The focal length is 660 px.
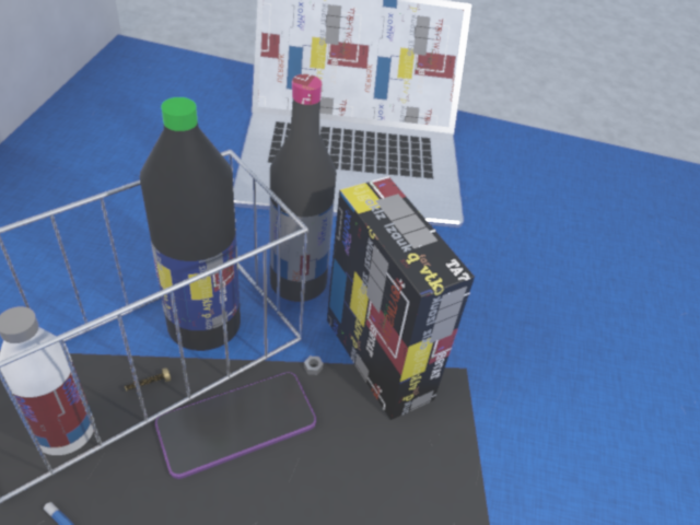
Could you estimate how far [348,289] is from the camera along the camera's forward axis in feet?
2.44

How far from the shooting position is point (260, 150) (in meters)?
1.05

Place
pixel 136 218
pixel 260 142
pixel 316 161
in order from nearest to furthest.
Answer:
pixel 316 161, pixel 136 218, pixel 260 142

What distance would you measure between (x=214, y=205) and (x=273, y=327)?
233mm

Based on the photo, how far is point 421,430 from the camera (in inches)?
29.30

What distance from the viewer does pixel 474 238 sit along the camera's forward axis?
0.97 meters

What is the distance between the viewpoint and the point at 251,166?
40.33 inches

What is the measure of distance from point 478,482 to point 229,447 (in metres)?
0.27

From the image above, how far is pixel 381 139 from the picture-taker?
1104mm

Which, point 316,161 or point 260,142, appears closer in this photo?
point 316,161

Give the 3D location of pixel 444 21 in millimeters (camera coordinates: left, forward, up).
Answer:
(-157, 1083, 401)

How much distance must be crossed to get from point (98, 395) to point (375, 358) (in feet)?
1.01

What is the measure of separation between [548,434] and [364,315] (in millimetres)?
260

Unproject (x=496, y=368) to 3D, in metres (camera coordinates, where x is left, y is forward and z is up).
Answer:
(-0.183, 0.813, -0.132)

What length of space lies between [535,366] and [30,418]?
565 millimetres

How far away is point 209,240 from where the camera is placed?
671mm

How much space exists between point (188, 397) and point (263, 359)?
95mm

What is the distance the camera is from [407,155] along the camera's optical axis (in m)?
1.08

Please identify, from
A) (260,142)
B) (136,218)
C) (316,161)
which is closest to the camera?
(316,161)

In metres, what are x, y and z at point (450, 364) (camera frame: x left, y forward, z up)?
(-0.125, 0.811, -0.127)

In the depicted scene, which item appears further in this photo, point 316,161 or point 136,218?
point 136,218

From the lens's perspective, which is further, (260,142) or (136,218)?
(260,142)

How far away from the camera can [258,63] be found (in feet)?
3.62
